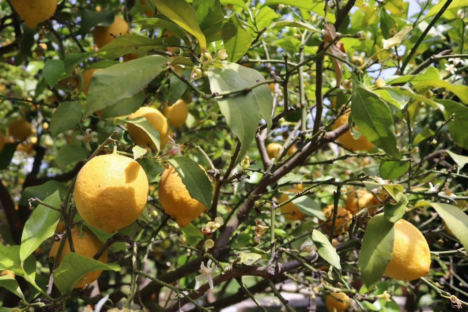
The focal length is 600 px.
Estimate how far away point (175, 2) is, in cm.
53.8
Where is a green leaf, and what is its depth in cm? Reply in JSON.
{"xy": [242, 102], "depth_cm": 53.1}
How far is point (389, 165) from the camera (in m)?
0.80
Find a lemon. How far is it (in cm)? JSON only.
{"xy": [111, 192], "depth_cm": 58.5}
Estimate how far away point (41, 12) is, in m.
0.84
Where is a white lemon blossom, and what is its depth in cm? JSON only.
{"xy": [206, 274], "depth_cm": 63.3}
